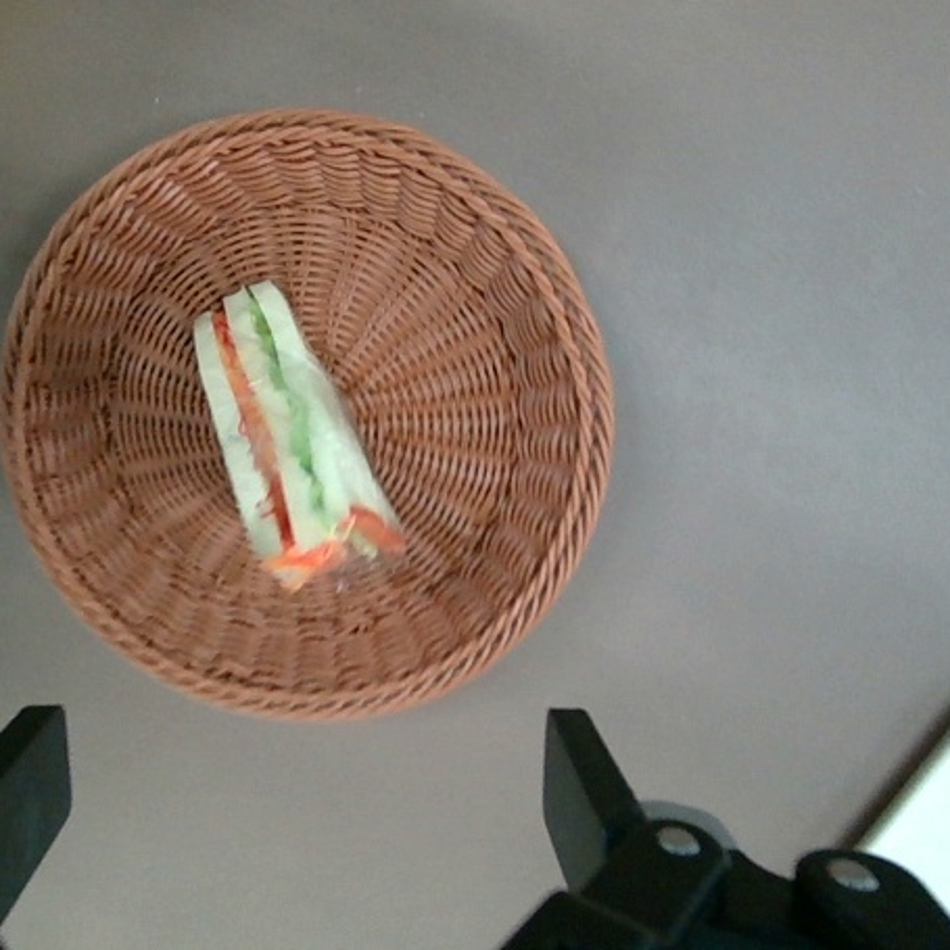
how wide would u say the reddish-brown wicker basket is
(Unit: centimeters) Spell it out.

twenty-nine centimetres

